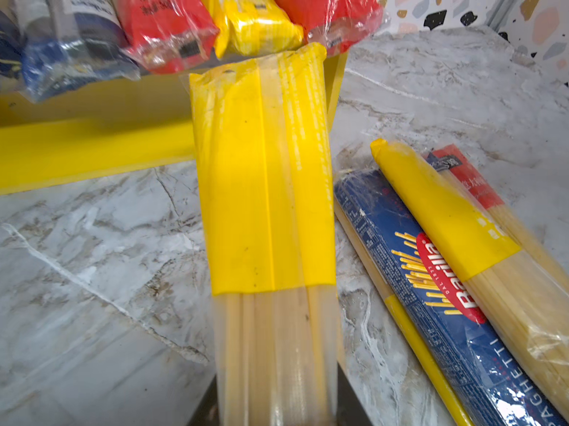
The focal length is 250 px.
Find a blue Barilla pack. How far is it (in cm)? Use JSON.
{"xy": [510, 410], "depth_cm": 17.6}
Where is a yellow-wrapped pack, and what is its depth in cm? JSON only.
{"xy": [258, 101], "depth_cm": 11.0}
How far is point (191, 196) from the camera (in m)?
0.327
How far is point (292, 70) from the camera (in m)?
0.110
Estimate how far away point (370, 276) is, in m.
0.264
